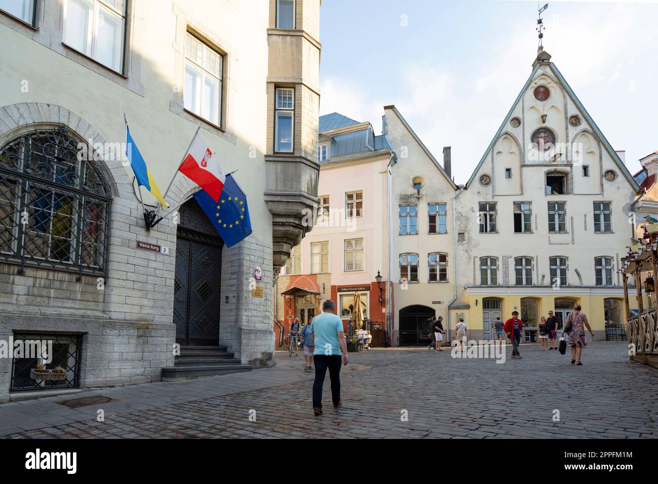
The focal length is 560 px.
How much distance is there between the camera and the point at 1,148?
9.33 meters

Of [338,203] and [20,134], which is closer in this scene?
[20,134]

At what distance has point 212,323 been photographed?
49.3 feet

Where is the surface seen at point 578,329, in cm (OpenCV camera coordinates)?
(700, 245, 1588)

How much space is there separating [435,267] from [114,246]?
27.1 metres

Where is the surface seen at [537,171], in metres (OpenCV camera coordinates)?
(13.58, -4.56, 36.75)

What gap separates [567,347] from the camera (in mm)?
26281

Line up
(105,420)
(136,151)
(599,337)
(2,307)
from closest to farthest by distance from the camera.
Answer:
(105,420) → (2,307) → (136,151) → (599,337)

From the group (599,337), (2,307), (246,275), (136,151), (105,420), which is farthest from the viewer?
(599,337)

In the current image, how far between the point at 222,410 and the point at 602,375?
9.08 meters

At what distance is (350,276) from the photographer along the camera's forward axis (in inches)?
1407

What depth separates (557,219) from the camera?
36188mm

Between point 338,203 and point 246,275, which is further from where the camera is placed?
point 338,203

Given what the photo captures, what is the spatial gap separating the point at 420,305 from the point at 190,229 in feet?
76.9

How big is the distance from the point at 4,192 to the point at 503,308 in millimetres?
30589

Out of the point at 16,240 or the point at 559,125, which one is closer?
the point at 16,240

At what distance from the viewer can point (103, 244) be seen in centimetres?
1119

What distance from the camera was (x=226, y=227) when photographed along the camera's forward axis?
46.1 feet

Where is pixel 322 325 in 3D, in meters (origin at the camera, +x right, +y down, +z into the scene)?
(-0.10, 1.27, 8.65)

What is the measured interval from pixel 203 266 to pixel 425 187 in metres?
24.6

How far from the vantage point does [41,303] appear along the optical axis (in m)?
9.80

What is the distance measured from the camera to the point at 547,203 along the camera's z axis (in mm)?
36375
